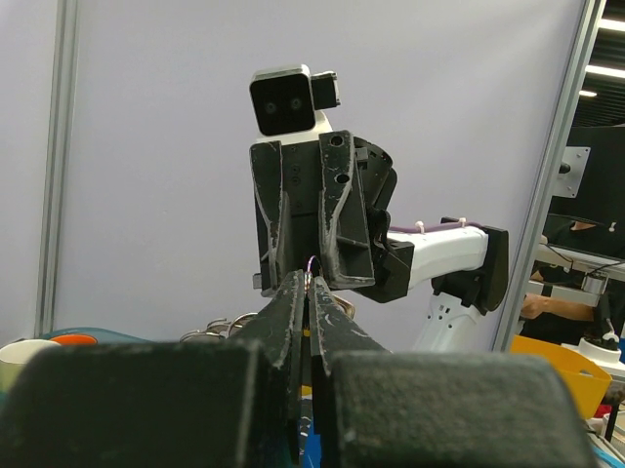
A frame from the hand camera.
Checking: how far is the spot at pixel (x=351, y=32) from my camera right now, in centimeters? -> 77.9 centimeters
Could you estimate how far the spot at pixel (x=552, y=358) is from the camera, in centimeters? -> 104.6 centimeters
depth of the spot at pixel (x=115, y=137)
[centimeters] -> 83.4 centimeters
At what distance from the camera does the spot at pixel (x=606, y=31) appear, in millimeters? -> 3144 millimeters
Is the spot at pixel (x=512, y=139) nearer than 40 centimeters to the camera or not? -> no
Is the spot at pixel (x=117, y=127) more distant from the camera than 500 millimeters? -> yes
